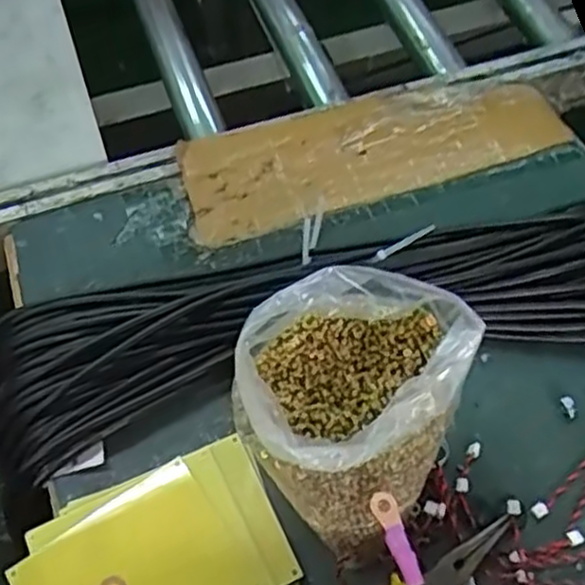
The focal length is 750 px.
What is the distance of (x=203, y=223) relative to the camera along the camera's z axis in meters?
0.747

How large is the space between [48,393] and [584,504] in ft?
1.461

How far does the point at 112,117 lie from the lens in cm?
108.5

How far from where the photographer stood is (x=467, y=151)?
79.7cm

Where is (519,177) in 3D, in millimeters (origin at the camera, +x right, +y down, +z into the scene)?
(234, -119, 778)

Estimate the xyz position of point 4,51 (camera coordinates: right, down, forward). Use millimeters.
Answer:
(-319, -267, 817)

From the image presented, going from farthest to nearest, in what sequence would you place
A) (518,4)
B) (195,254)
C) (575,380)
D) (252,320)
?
(518,4)
(195,254)
(575,380)
(252,320)

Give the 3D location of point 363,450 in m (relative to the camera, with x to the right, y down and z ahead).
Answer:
(0.047, 0.105, 0.504)

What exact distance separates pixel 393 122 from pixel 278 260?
21.0 centimetres

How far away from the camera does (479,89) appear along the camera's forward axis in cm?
82.2

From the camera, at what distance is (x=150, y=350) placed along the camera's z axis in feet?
2.092

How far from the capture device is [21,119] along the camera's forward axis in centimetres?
79.5

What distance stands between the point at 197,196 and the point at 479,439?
0.356 m

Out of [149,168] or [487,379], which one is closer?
[487,379]

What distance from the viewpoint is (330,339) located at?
57.2 centimetres

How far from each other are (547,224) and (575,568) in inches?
11.88

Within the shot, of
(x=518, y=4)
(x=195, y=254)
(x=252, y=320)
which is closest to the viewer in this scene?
(x=252, y=320)

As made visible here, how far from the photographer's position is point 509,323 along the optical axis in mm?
676

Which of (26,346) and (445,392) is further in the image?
(26,346)

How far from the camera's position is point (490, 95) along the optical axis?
0.815 m

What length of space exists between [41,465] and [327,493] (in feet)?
0.802

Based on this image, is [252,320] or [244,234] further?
[244,234]

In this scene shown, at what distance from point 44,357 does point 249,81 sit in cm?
63.4
